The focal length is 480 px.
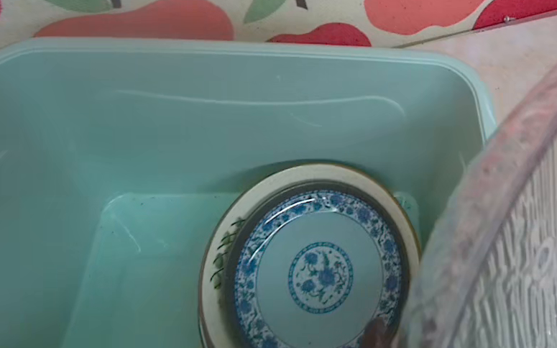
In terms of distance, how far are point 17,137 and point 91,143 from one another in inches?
2.50

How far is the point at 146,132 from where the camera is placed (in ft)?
1.481

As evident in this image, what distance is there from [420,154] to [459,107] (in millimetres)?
89

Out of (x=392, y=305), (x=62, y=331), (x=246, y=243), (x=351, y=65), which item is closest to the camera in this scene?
(x=351, y=65)

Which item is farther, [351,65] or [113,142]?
[113,142]

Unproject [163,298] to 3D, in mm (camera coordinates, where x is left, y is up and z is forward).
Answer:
(93, -97, 497)

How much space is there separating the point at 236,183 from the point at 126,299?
0.126 m

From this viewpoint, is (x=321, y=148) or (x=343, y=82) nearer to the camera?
(x=343, y=82)

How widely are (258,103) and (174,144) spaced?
0.308 ft

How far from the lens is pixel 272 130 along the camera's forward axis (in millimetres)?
437

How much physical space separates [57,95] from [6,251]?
0.346ft

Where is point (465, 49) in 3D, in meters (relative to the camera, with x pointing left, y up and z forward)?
(-0.240, 0.148, 0.580)

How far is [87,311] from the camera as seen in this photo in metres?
0.500

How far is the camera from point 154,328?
48.7 cm

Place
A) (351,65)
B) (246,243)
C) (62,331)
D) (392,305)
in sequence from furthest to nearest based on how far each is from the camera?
(62,331) → (246,243) → (392,305) → (351,65)

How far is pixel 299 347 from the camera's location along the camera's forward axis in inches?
16.50

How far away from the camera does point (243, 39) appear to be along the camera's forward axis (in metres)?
0.546

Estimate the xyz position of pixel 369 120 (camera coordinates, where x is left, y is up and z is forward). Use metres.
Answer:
(-0.077, 0.042, 0.409)

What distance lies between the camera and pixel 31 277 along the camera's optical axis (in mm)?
445

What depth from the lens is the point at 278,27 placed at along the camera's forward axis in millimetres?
543

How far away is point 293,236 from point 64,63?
0.714 feet

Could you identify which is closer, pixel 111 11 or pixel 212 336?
pixel 212 336

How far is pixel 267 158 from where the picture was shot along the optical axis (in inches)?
18.57
